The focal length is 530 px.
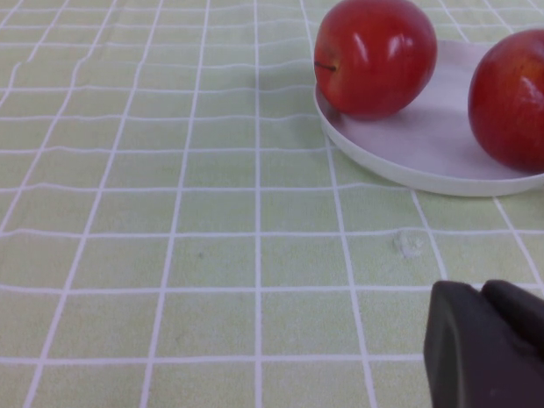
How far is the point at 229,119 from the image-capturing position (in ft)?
1.25

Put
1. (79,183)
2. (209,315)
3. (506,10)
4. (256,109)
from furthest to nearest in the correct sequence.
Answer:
(506,10) → (256,109) → (79,183) → (209,315)

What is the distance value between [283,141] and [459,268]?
0.14 meters

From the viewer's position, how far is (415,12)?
33.9 centimetres

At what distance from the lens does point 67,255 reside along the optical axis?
0.925 ft

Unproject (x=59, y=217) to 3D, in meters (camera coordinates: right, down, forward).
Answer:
(-0.121, 0.008, 0.304)

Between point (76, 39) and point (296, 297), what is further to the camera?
point (76, 39)

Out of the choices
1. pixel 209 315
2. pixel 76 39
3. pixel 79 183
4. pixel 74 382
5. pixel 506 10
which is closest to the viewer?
pixel 74 382

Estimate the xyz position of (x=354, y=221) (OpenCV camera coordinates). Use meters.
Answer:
(0.047, 0.010, 0.305)

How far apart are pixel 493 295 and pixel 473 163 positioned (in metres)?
0.26

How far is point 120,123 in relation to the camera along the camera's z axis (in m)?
0.38

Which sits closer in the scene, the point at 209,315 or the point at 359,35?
the point at 209,315

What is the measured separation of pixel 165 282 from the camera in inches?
10.58

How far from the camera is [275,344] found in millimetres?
243

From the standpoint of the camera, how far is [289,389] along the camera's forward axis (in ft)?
0.74

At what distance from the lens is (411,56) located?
0.33 metres

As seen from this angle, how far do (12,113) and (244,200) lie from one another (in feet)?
0.63

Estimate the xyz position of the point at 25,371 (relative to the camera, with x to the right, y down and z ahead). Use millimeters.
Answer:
(-106, 73, 230)

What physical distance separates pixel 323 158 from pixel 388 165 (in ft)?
0.16

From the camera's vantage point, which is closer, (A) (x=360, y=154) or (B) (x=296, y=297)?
(B) (x=296, y=297)

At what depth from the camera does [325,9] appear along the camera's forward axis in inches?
20.87

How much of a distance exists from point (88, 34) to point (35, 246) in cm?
26.5

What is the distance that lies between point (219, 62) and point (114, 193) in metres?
0.18
